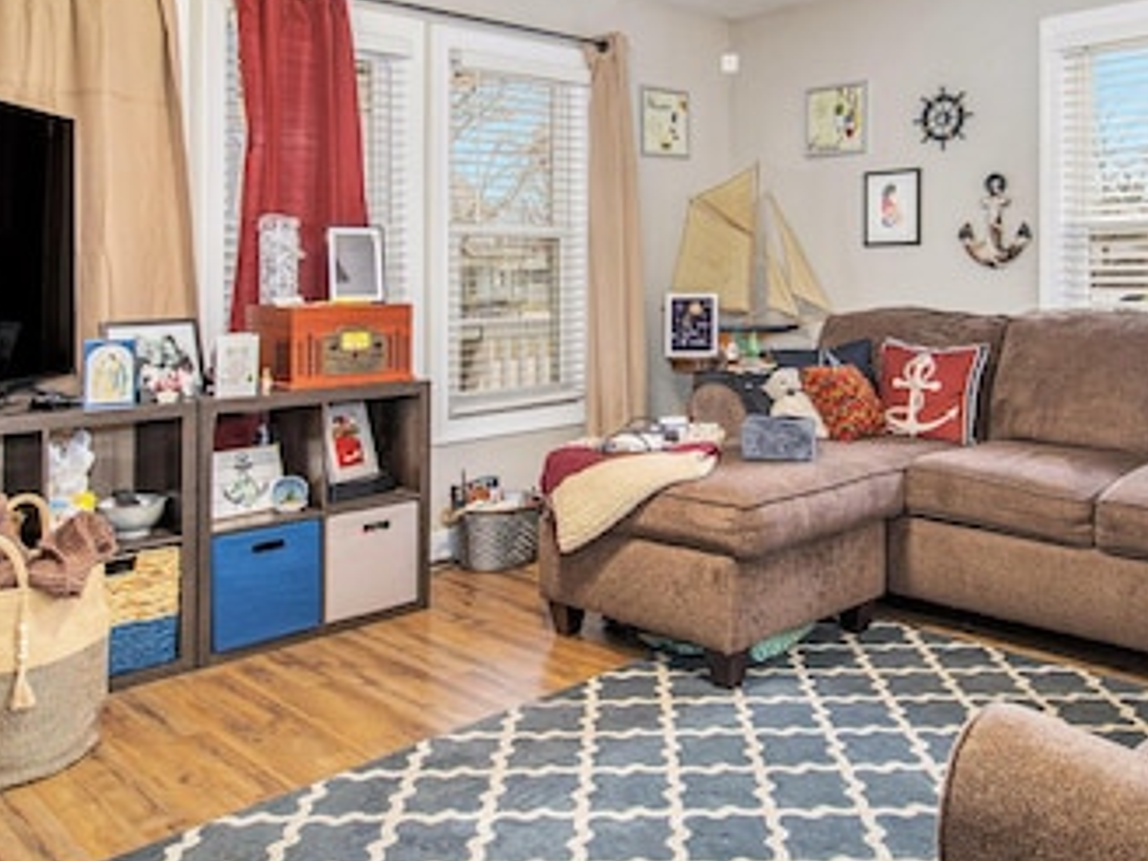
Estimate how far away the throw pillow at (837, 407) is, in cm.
391.0
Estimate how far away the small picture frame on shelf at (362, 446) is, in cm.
357.4
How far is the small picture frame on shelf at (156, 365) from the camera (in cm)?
313.1
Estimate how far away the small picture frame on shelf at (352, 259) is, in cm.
370.9
